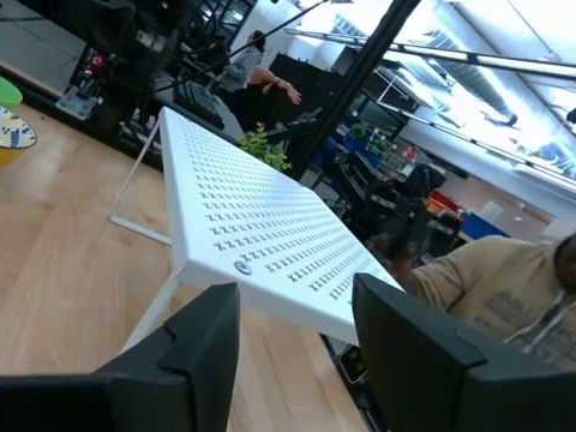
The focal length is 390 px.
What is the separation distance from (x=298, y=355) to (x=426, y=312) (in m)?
0.419

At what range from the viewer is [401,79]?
442.2 cm

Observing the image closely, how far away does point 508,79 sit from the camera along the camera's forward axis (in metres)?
4.221

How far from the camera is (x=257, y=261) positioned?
0.220 m

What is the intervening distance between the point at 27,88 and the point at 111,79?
0.477ft

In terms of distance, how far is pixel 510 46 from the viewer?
3.916 metres

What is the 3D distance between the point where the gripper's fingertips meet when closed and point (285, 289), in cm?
10.4

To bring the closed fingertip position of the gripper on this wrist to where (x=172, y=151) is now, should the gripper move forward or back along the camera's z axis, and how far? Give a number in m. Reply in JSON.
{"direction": "forward", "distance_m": 0.179}

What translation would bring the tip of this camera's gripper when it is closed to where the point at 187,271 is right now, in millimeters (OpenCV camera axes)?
(-48, 5, 67)

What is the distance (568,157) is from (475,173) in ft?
2.943

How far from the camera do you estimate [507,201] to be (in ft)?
13.819

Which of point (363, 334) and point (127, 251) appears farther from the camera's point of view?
point (127, 251)

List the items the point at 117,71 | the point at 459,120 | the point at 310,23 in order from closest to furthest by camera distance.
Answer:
the point at 117,71
the point at 310,23
the point at 459,120

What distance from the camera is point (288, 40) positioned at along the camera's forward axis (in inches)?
157.52

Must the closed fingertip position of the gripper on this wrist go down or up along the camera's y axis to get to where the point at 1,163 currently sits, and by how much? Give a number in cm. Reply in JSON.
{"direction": "up", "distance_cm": 7.5}

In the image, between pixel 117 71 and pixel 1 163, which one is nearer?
pixel 1 163

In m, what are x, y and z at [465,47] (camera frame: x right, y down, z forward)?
(1.825, -1.750, 4.184)

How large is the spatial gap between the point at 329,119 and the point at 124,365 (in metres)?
0.873

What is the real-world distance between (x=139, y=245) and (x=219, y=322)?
42.3 centimetres

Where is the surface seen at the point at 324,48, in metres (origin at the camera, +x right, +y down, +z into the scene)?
(0.363, -1.711, 4.022)

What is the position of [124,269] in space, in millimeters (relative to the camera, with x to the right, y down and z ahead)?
(-177, 58, 405)

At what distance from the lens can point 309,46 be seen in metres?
4.036

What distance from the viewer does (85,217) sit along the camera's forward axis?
441 mm

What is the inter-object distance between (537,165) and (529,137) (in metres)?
0.309

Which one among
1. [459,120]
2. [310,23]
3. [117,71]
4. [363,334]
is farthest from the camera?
[459,120]

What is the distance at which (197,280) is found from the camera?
18.2 cm

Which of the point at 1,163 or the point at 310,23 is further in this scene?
the point at 310,23
